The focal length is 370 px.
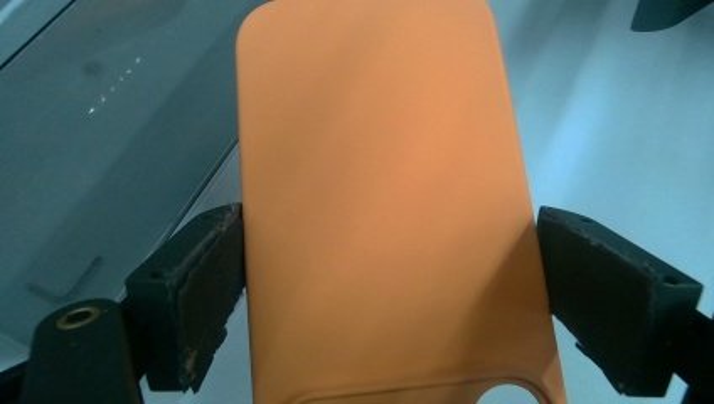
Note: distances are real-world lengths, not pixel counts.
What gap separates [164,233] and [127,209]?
0.80 inches

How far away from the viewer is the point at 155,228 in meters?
0.158

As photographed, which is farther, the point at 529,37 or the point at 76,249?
the point at 529,37

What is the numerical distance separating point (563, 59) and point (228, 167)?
194 millimetres

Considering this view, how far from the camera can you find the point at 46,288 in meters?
0.147

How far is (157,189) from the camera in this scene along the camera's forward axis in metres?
0.163

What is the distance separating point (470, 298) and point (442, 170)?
0.030 metres

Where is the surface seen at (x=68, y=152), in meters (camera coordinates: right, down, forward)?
(-0.132, -0.023, 0.165)

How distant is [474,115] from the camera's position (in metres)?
0.088

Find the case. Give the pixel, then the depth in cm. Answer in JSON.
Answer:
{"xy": [383, 202], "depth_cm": 8.5}

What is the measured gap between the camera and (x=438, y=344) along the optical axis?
7.9cm

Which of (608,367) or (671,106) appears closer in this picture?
(608,367)

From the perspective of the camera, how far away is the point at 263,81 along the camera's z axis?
9.1 cm

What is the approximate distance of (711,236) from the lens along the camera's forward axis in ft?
0.596

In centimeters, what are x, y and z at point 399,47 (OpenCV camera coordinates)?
(1.1, -3.9, 9.2)

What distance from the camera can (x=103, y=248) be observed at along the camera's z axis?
153 millimetres

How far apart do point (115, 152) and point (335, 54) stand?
13.1 centimetres

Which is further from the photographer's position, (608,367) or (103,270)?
(103,270)
